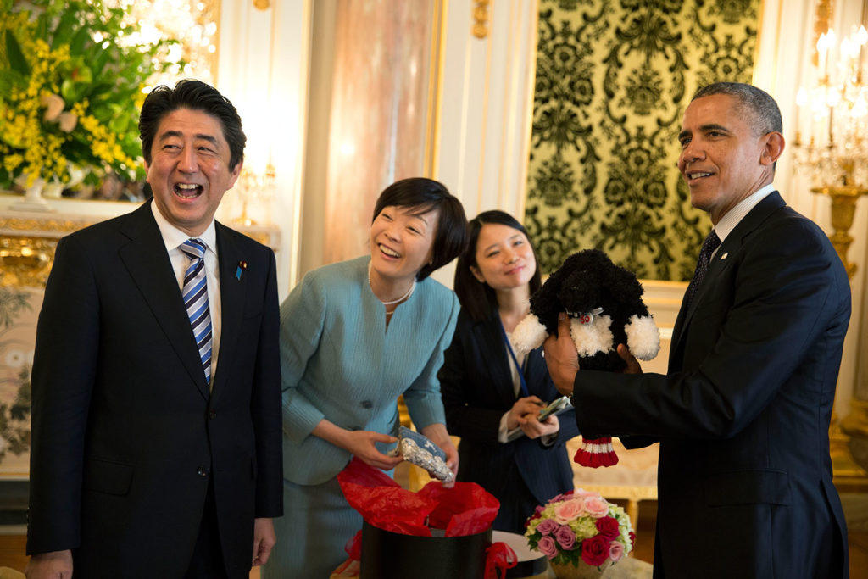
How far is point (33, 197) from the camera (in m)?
4.551
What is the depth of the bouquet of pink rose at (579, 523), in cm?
209.4
